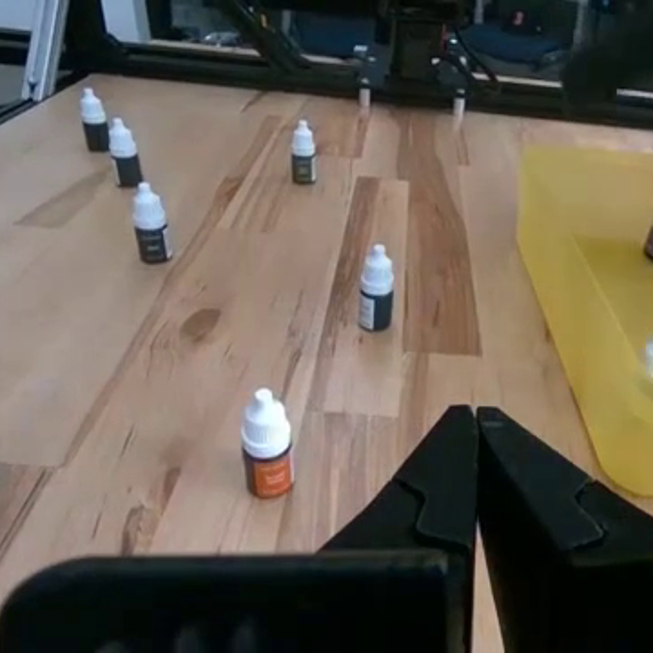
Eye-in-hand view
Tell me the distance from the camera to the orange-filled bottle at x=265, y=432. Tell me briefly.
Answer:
Close to 223 millimeters.
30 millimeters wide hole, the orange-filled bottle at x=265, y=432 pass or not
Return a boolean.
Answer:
true
